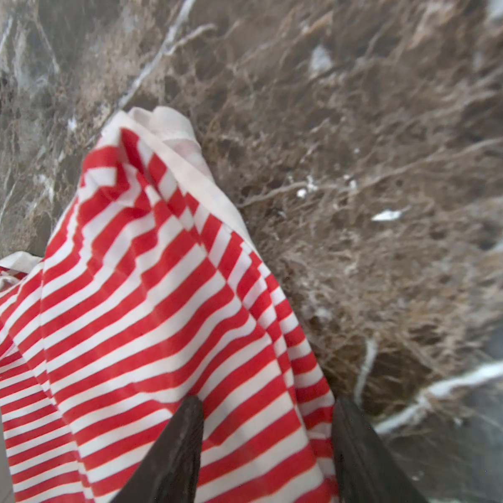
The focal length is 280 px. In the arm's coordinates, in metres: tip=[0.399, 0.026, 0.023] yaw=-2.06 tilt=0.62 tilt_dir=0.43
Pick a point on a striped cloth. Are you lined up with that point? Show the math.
Striped cloth: pixel (149, 315)
Going straight down, the gripper lands at: (265, 415)
Offset right in the picture ~ -0.036 m
Offset up in the picture ~ 0.031 m
Picture right, in the arm's axes = (cos(yaw), sin(yaw)) = (cos(-2.06), sin(-2.06)) = (-0.470, -0.883)
Picture up, in the arm's axes = (-sin(yaw), cos(yaw)) = (0.883, -0.470)
Move = offset right * picture right + offset up * picture up = -0.036 * (-0.470, -0.883) + 0.031 * (0.883, -0.470) = (0.044, 0.017) m
New position = tip + move = (0.399, 0.026) + (0.044, 0.017) = (0.443, 0.043) m
Distance to move = sqrt(0.044**2 + 0.017**2) = 0.047 m
Lined up (within 0.02 m)? 0.047 >= 0.02, so no
